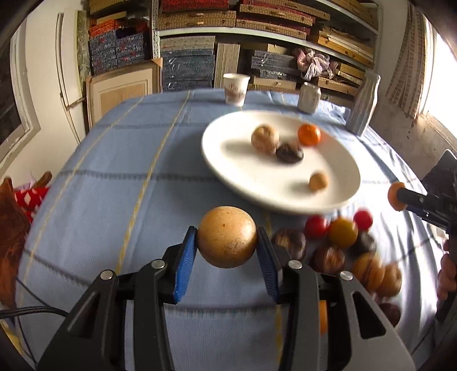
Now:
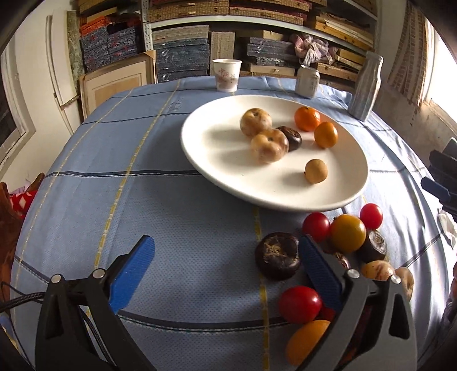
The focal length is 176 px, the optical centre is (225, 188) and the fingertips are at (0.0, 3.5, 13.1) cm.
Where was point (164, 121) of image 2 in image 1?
[179, 130]
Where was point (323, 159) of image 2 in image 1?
[323, 171]
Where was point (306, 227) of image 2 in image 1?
[308, 227]
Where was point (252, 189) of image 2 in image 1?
[264, 195]
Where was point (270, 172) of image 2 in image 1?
[278, 180]
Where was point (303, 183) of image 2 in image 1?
[307, 190]
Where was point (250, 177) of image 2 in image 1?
[262, 185]
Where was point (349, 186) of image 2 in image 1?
[344, 193]
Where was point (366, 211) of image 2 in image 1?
[358, 215]
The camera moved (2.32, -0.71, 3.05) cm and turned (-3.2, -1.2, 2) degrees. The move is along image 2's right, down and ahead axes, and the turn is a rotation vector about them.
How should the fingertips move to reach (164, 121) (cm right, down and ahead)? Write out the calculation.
Same point in image 1: (179, 130)
Lens distortion: too large to triangulate
Depth ≈ 29.5 cm
Right of the camera ≈ -11.3 cm
Down from the camera ≈ -12.4 cm
From the fingertips = (right, down, depth) − fingertips = (-11.3, -12.4, 29.5) − (0.0, 3.5, 13.1) = (-11.3, -15.9, 16.4) cm
If I closed now, would that point be between the fingertips? no
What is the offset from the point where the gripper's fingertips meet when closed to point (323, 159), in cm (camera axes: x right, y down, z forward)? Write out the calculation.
Same point in image 1: (323, 171)
Lens distortion: too large to triangulate
Depth ≈ 21.9 cm
Right of the camera ≈ 13.8 cm
Down from the camera ≈ -4.0 cm
From the fingertips = (right, down, depth) − fingertips = (13.8, -4.0, 21.9) − (0.0, 3.5, 13.1) = (13.8, -7.5, 8.8) cm
If I closed now, would that point be between the fingertips? no
